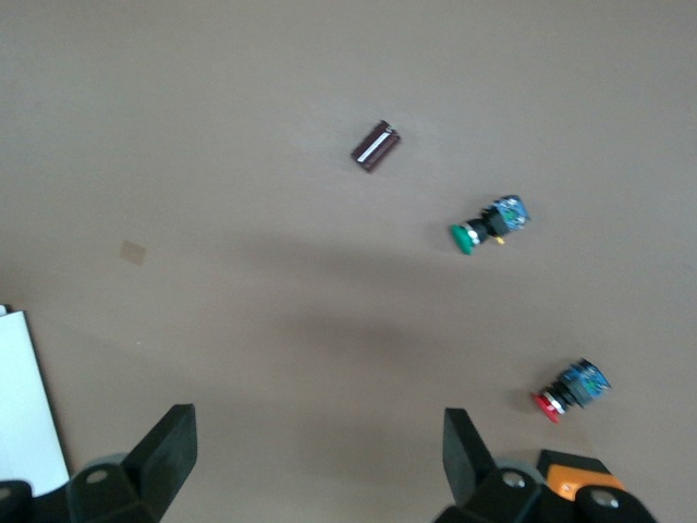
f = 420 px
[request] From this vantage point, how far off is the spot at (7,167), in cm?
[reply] 50.5cm
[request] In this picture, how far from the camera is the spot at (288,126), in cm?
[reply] 47.8cm
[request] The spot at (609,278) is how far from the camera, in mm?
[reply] 485mm
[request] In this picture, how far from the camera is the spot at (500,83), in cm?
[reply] 45.7cm
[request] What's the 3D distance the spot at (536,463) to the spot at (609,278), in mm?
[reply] 249mm
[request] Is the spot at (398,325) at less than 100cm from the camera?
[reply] Yes
